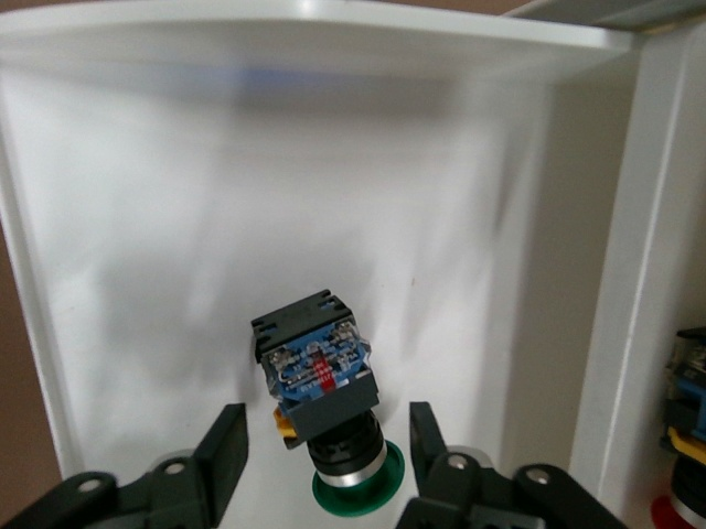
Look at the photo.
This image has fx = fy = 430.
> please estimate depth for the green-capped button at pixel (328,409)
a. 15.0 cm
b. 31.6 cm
a
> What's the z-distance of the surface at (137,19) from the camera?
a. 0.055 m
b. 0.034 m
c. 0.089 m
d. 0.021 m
c
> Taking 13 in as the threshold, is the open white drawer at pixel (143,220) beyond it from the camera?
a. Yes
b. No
b
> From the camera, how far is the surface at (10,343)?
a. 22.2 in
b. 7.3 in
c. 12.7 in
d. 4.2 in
b
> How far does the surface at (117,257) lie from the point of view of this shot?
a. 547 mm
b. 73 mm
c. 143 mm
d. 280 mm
c
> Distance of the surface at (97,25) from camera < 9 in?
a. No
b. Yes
b
